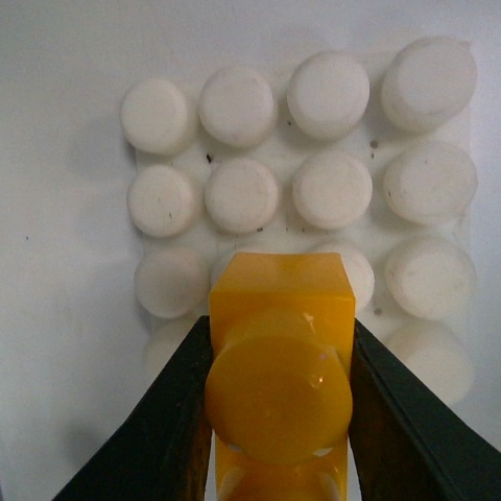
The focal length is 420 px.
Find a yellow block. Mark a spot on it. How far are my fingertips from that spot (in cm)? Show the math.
Where the fingertips would meet: pixel (277, 332), depth: about 10.2 cm
Yellow block: pixel (279, 397), depth: about 7.4 cm
Ahead = object depth - fingertip depth = 7.4 - 10.2 = -2.8 cm
Right of the fingertips: about -0.3 cm
Down from the fingertips: about 0.7 cm
Straight-line distance = sqrt(ahead^2 + right^2 + down^2) = sqrt((-2.8)^2 + (-0.3)^2 + 0.7^2) = 2.9 cm
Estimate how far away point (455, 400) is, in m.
0.14
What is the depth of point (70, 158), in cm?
18.2
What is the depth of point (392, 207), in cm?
13.3
